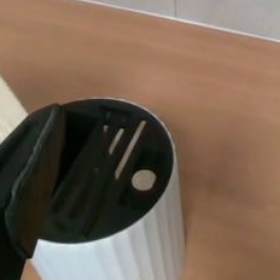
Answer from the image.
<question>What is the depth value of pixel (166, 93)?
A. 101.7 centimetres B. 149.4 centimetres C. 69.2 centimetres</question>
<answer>C</answer>
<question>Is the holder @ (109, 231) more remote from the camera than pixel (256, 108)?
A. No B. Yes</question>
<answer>A</answer>
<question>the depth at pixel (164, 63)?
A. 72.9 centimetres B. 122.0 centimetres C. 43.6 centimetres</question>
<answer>A</answer>
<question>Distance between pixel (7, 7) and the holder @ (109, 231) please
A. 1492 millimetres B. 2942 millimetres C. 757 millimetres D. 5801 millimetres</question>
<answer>C</answer>
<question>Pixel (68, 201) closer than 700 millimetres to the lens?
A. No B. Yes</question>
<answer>B</answer>
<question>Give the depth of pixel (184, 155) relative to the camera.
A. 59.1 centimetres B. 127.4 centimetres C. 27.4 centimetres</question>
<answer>A</answer>
